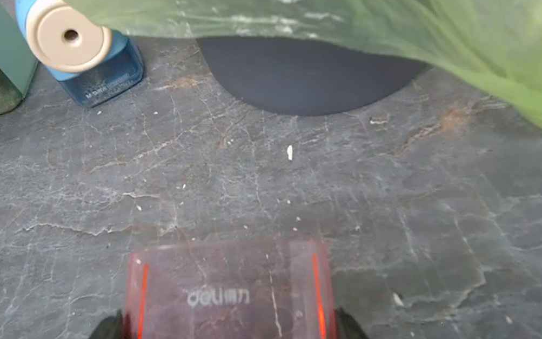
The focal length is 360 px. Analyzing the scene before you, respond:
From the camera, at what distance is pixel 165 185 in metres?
0.207

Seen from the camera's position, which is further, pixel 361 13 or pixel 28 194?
pixel 28 194

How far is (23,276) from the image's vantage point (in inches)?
7.59

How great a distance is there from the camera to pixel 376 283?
6.50 inches

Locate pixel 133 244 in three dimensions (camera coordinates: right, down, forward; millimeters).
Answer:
(-75, 37, 192)

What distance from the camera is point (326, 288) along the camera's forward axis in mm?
95

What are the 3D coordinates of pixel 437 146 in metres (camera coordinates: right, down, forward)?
(0.081, -0.012, 0.192)

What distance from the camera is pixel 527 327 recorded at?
0.151m

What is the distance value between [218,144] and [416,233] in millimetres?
112

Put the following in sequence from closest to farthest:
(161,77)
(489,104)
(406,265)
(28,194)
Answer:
(406,265), (489,104), (28,194), (161,77)

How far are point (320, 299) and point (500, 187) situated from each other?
12.6cm

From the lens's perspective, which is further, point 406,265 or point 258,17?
point 406,265

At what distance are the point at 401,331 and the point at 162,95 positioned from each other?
0.187 m

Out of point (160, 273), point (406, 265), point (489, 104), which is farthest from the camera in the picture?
point (489, 104)

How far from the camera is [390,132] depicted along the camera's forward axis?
0.657 ft

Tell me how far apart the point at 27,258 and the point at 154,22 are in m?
0.162

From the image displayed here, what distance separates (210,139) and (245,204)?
0.048 m

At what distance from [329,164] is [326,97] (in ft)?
0.110

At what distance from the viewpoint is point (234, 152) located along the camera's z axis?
21.1 centimetres

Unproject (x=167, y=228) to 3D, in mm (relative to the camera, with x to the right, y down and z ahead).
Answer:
(-57, 29, 193)

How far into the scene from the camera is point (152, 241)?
7.51 inches

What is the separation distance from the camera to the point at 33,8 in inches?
7.18

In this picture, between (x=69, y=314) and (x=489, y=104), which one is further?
(x=489, y=104)
